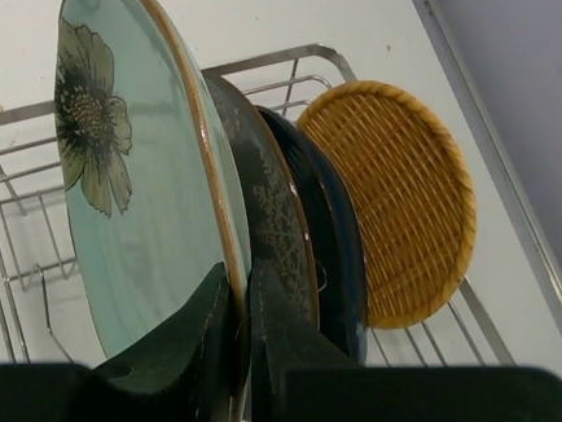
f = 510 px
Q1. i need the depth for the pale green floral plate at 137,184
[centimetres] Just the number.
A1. 18.9

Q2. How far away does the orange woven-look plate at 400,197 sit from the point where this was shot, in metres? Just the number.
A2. 0.357

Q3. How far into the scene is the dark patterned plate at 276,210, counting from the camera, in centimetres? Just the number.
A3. 24.9

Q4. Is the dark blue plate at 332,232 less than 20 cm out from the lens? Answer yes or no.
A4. no

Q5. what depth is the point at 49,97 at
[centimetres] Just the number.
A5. 45.7

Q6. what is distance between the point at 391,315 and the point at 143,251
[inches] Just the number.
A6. 8.6

